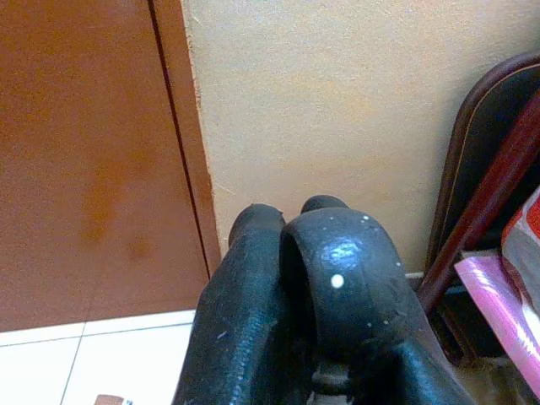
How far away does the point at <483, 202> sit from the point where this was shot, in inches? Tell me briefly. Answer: The z-distance from the camera to the point at <483, 202> is 21.6 inches.
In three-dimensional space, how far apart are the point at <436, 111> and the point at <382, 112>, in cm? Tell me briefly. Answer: The point at <436, 111> and the point at <382, 112> are 9.1 centimeters apart.
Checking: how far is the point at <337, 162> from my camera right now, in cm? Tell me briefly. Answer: In camera coordinates, the point at <337, 162> has a depth of 60.1 centimeters.
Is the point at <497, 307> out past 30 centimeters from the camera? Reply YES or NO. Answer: YES
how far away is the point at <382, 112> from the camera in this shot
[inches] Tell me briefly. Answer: In camera coordinates, the point at <382, 112> has a depth of 21.5 inches.
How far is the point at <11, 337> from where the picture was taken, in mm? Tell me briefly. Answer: In camera coordinates, the point at <11, 337> has a depth of 845 millimeters.
